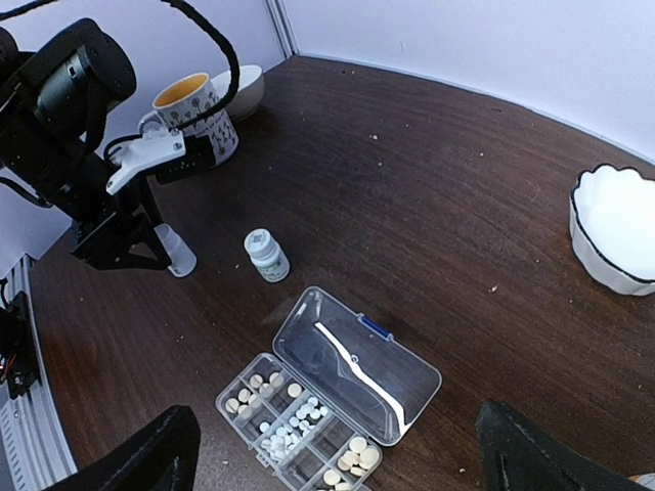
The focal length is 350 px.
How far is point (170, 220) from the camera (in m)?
0.43
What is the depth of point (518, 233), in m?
0.30
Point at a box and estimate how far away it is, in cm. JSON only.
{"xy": [374, 386], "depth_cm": 23.7}
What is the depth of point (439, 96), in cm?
47.0
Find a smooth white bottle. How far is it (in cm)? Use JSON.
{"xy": [264, 251], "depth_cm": 29.8}
